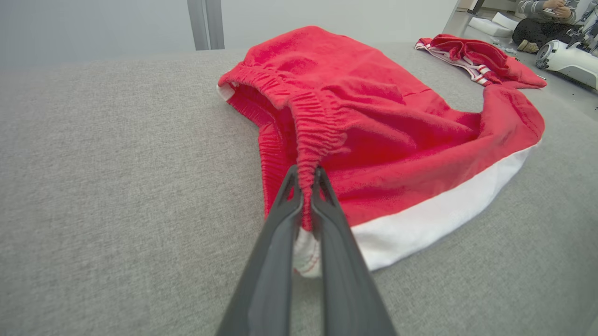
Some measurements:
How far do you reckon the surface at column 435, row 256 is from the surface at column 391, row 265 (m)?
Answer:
0.034 metres
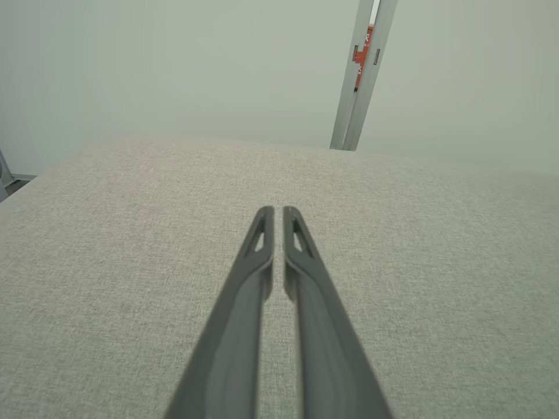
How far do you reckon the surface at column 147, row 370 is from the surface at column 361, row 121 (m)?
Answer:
0.739 metres
